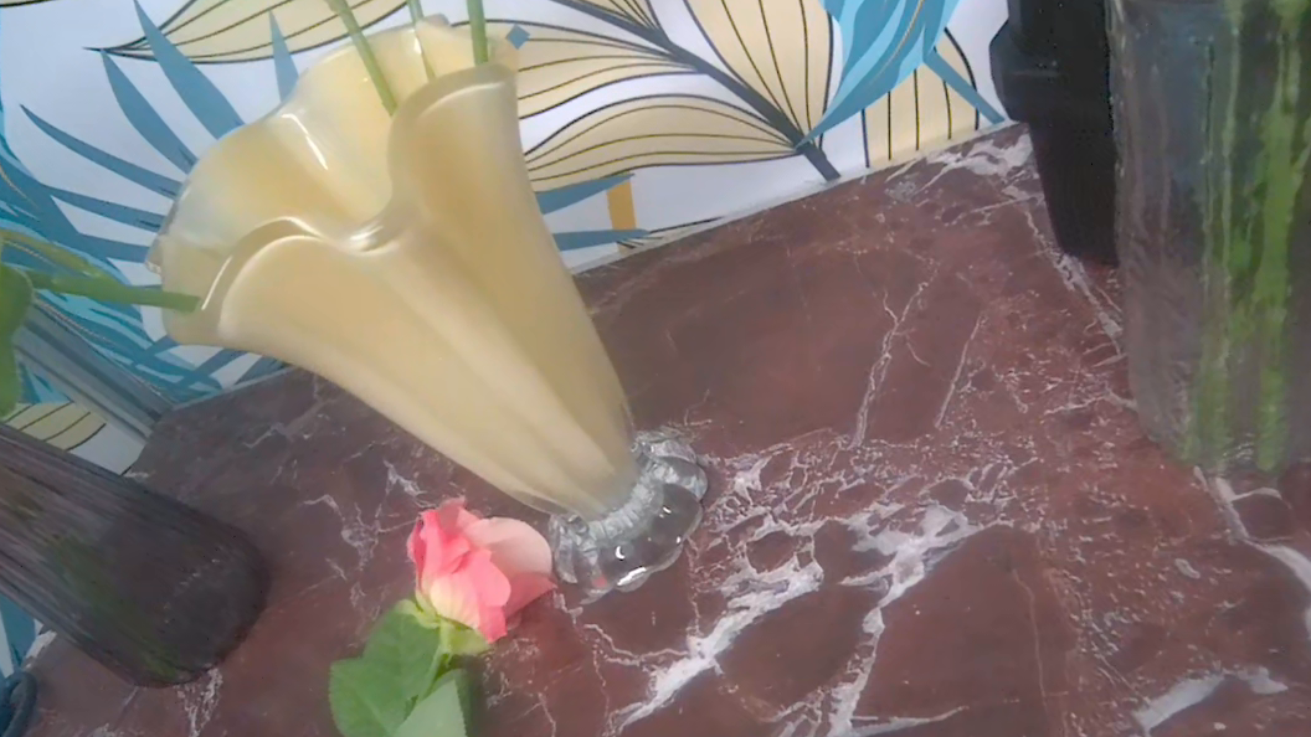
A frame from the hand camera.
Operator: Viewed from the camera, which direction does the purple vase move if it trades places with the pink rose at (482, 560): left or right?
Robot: Right
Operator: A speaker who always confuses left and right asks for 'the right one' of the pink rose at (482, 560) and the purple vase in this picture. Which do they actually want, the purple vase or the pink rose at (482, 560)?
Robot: The purple vase
